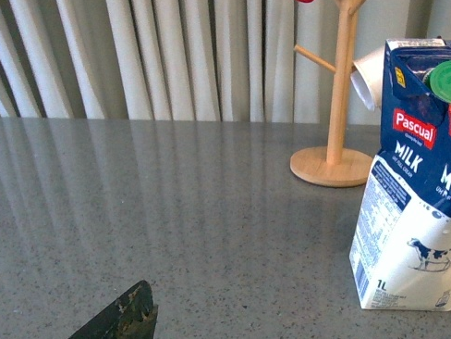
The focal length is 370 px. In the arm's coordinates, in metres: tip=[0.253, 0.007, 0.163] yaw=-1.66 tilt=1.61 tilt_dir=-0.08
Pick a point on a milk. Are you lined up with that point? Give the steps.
Milk: pixel (420, 175)
Going straight down, the gripper lands: below the picture
Error right in the picture ≈ 0.093 m
Error up in the picture ≈ 0.147 m
Picture right, in the arm's axes = (cos(yaw), sin(yaw)) = (cos(-1.66), sin(-1.66)) = (-0.089, -0.996)
Picture up, in the arm's axes = (-sin(yaw), cos(yaw)) = (0.996, -0.089)
Move = error right * picture right + error up * picture up = 0.093 * (-0.089, -0.996) + 0.147 * (0.996, -0.089) = (0.138, -0.106) m
New position = tip + move = (0.253, 0.007) + (0.138, -0.106) = (0.391, -0.099) m
Distance to move = sqrt(0.138^2 + (-0.106)^2) = 0.174 m
Lined up (within 0.02 m)? 0.174 >= 0.02, so no
